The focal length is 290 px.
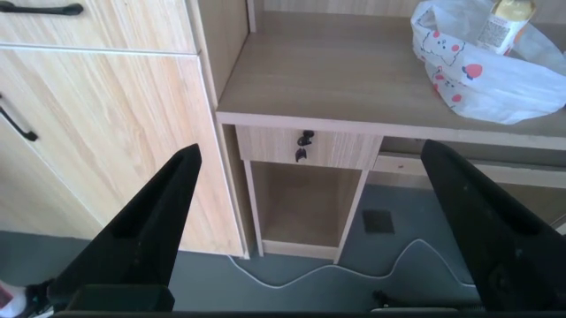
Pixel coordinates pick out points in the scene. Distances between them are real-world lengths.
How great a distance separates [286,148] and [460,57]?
14.09 inches

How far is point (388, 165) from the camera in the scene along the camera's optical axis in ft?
2.025

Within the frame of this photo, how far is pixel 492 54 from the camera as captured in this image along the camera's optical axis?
479mm

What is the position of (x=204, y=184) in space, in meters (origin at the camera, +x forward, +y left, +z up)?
(0.720, 0.197, -0.046)

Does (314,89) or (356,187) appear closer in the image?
(314,89)

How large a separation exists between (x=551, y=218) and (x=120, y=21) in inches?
41.69

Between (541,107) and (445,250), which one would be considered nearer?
(541,107)

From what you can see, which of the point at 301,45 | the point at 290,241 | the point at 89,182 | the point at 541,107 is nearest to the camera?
the point at 541,107

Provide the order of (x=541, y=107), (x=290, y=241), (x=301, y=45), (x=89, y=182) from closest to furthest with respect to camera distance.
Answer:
1. (x=541, y=107)
2. (x=301, y=45)
3. (x=89, y=182)
4. (x=290, y=241)

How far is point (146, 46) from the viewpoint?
18.10 inches

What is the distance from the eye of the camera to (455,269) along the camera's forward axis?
3.399ft

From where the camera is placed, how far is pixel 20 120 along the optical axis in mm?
634

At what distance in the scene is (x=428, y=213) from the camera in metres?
1.173

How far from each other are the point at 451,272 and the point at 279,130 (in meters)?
0.888

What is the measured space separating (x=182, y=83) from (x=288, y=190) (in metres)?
0.699

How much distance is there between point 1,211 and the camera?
3.434ft

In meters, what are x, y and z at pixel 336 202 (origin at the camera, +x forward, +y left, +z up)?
(1.089, -0.200, -0.139)

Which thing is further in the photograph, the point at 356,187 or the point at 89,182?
the point at 89,182

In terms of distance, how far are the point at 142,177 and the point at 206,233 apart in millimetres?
294

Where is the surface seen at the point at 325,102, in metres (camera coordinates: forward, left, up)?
(0.562, -0.081, 0.125)

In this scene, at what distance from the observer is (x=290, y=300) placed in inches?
39.13

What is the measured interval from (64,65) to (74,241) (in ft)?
3.072

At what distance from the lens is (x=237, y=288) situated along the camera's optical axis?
1024mm
